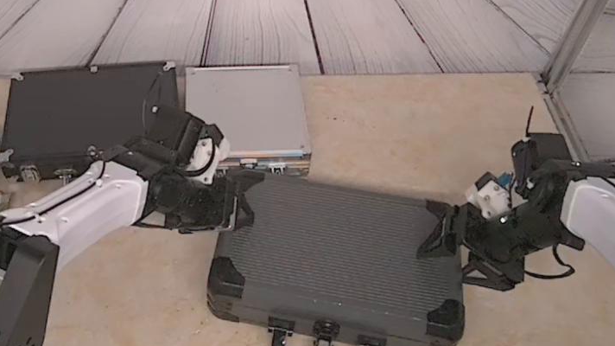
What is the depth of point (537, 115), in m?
1.18
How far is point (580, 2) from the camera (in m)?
1.14
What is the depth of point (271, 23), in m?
1.18
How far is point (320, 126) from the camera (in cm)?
116.9
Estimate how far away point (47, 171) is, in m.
1.07
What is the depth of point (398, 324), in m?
0.84
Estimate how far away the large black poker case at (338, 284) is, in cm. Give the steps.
Actual size: about 33.2 cm
Edges: (210, 262), (465, 306)
Size in pixels = sqrt((465 - 210)^2 + (306 - 262)^2) = 259 px
Focal length: about 650 px
Depth = focal length * actual size / size in pixels = 650 * 33.2 / 259 = 83.3 cm
